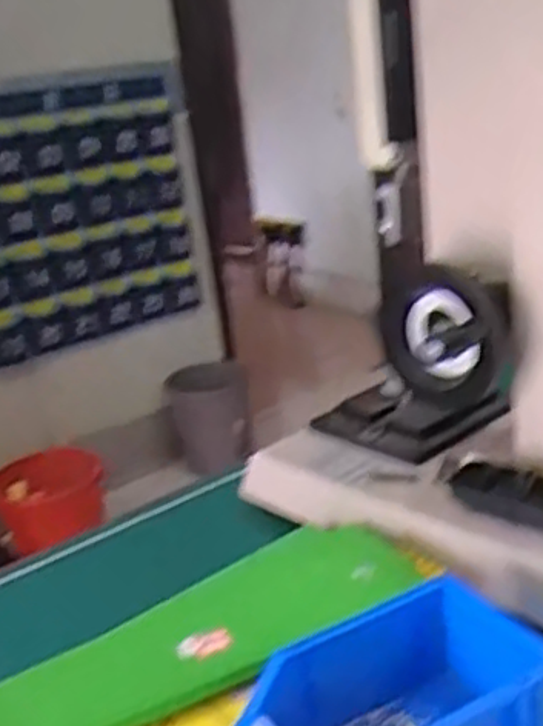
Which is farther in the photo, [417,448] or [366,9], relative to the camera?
[417,448]

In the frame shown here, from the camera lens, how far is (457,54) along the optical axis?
70.1 cm

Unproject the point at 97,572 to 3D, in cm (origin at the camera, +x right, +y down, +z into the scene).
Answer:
(-18.7, 22.7, 96.6)

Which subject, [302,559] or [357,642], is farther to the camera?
[302,559]

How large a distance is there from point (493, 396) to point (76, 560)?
1.509ft

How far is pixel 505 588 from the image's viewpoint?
649 millimetres

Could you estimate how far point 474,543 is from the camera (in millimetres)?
672

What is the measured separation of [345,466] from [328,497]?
3.3 cm

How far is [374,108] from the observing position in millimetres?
778

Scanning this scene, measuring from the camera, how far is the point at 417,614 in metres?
0.61

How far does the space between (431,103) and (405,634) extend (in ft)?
1.40

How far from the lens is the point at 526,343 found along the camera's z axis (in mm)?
718

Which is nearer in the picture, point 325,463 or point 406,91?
point 406,91

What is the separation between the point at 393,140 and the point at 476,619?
1.343 feet

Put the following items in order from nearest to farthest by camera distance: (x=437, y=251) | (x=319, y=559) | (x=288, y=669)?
(x=288, y=669), (x=319, y=559), (x=437, y=251)

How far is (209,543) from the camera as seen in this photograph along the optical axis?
1009 mm

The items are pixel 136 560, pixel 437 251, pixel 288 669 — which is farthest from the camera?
pixel 136 560

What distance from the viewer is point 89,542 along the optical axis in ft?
3.07

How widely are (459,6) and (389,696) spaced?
0.52 meters

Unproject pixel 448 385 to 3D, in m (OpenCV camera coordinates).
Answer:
(0.150, 0.019, 0.743)

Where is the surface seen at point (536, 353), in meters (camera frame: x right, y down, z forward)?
(0.215, -0.008, 0.710)

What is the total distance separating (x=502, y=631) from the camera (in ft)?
2.06

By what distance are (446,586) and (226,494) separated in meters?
0.42
